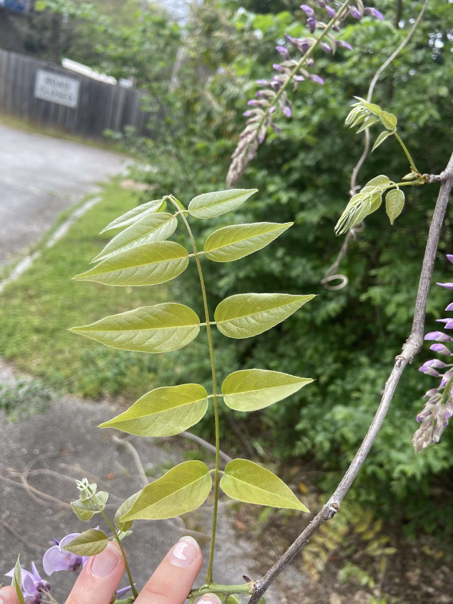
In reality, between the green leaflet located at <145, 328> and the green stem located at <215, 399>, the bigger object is the green stem.
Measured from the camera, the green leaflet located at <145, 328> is 7 in away.
